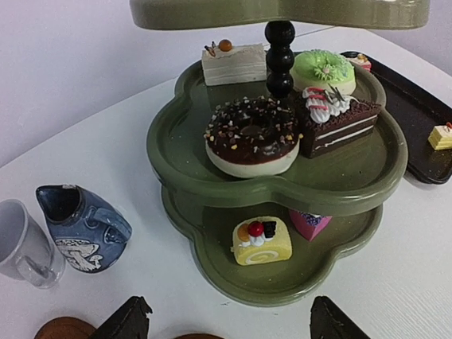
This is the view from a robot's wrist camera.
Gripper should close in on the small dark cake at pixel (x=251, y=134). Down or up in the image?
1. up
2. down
1
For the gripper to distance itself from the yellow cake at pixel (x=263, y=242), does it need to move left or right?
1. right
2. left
2
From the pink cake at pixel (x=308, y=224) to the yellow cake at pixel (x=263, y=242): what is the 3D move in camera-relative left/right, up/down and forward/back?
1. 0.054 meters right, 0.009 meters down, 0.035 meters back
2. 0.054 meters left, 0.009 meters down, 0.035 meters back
2
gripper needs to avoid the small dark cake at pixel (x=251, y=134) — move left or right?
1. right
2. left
2
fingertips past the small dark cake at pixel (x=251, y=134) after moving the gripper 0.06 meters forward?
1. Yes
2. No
2
